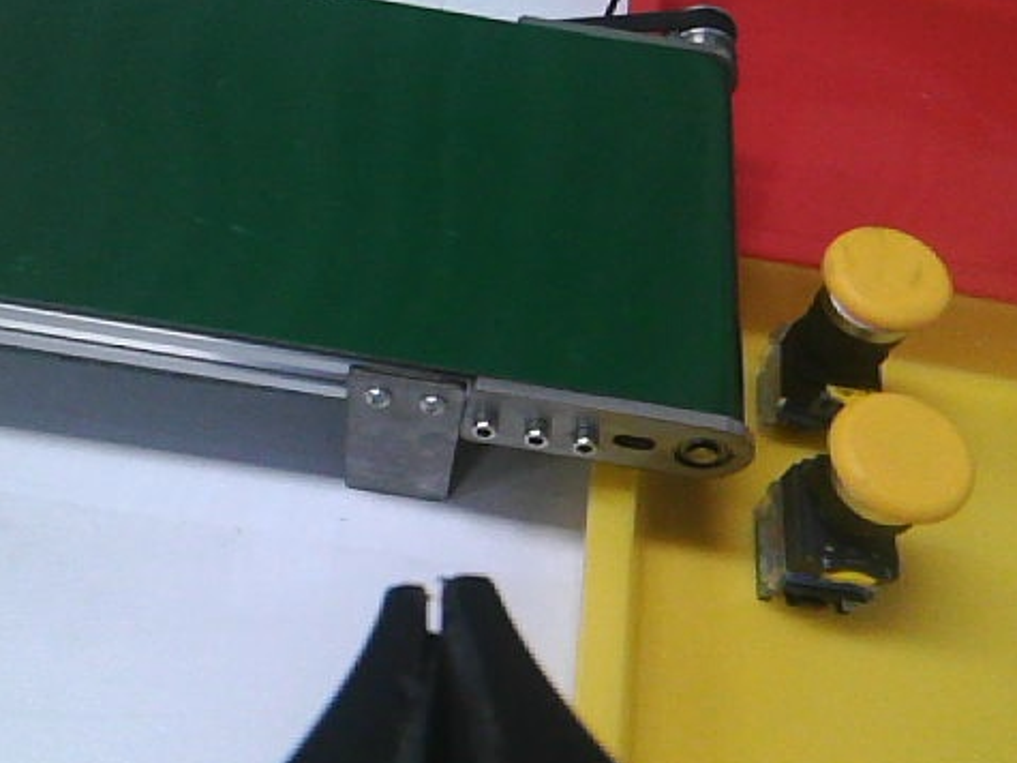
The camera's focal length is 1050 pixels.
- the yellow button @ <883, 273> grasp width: 3.6 centimetres
